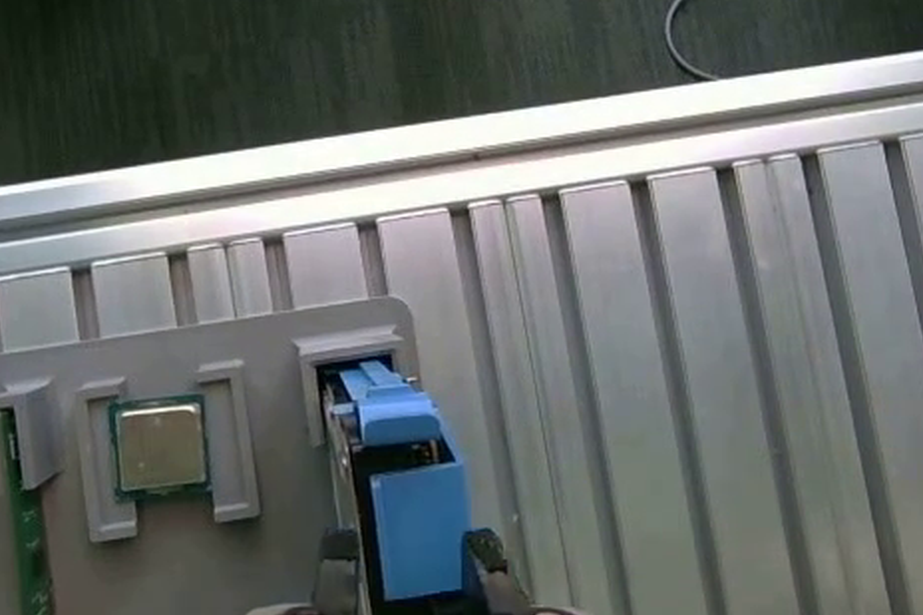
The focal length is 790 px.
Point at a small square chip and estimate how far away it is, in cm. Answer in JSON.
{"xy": [158, 448], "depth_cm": 29.5}
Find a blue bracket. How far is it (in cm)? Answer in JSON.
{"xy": [414, 524], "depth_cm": 16.5}
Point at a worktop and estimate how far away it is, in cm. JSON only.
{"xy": [719, 327], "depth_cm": 33.5}
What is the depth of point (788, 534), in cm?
33.0
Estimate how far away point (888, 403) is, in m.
0.336
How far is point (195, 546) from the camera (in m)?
0.305
